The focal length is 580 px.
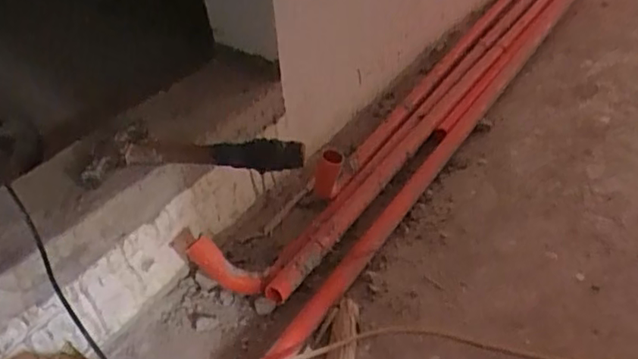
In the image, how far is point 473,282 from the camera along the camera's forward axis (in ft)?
2.936

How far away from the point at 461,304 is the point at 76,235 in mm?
536

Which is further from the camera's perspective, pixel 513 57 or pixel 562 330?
pixel 513 57

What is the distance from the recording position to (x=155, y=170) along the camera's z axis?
0.755 m

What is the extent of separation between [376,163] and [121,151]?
0.534 m

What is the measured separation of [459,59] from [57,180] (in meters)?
1.270

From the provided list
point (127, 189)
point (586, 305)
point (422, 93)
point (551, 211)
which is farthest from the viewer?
point (422, 93)

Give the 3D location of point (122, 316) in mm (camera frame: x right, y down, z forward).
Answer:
(-267, 187, 793)

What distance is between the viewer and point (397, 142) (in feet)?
4.102

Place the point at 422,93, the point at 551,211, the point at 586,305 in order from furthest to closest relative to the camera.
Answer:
1. the point at 422,93
2. the point at 551,211
3. the point at 586,305

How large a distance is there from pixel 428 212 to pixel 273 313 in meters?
0.351

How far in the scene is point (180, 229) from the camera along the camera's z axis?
2.776 feet

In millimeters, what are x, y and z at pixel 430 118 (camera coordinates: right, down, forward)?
(252, -138, 1317)

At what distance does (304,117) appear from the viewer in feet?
3.803

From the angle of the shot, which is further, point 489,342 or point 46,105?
point 46,105

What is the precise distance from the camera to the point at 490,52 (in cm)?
172.4

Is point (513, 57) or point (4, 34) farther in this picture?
point (513, 57)

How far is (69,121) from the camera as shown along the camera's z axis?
1.035m

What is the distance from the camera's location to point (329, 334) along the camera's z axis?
0.785 m

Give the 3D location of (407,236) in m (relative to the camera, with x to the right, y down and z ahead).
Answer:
(0.147, 0.096, 0.975)

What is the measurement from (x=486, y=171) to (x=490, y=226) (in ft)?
0.637

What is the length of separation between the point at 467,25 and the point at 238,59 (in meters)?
1.179

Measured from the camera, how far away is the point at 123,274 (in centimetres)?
77.8
